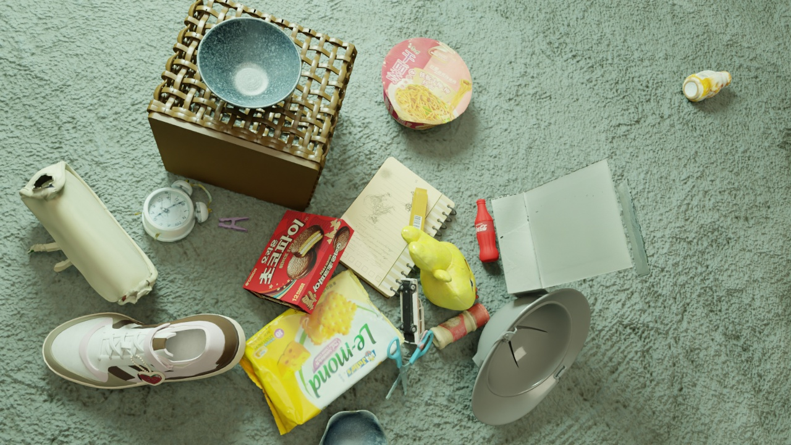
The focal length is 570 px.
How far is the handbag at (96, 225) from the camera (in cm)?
82.5
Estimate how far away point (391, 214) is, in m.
1.02
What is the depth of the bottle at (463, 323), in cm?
100.1
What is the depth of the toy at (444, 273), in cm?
96.2
